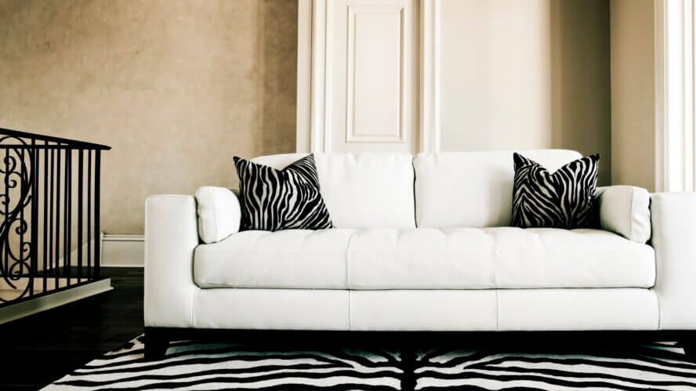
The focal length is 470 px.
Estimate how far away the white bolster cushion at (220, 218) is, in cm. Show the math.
Edge pixels: (215, 186), (215, 242)
Physical size ≈ 20.7 cm
Apparent size = 242 - 186 = 56 px
Depth = focal length × physical size / apparent size = 470 × 20.7 / 56 = 173.7 cm
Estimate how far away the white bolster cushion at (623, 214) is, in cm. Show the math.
Edge pixels: (631, 185), (631, 241)
Physical size ≈ 20.0 cm
Apparent size = 241 - 185 = 56 px
Depth = focal length × physical size / apparent size = 470 × 20.0 / 56 = 167.9 cm
